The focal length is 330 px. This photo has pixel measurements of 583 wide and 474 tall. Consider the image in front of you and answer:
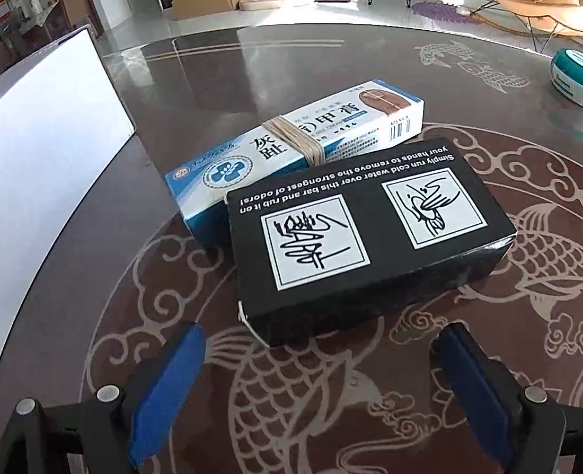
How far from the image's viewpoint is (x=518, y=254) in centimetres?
12.7

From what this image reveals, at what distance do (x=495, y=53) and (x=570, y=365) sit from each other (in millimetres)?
301

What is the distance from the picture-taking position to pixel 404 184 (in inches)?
4.58

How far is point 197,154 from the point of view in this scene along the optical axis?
20.5cm

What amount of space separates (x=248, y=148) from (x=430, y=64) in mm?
191

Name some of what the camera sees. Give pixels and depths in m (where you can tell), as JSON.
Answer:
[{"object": "black rectangular carton", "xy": [366, 238], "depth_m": 0.106}, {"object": "white container", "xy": [11, 169]}, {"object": "blue-white box", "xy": [289, 154], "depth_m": 0.147}]

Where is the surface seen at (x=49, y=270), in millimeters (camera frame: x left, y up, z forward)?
(162, -22, 172)

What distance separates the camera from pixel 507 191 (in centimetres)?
14.9

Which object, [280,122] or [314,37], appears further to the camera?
[314,37]

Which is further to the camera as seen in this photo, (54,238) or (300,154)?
(54,238)

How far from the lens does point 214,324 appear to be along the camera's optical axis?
5.30 inches

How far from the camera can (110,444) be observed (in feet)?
0.18

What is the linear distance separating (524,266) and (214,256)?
14.8cm

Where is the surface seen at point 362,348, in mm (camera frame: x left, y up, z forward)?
(-27, -43, 119)

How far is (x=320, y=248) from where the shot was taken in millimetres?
106

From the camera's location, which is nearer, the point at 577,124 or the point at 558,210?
the point at 558,210

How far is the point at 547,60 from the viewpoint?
0.23 metres

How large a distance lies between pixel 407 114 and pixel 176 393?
0.17 meters
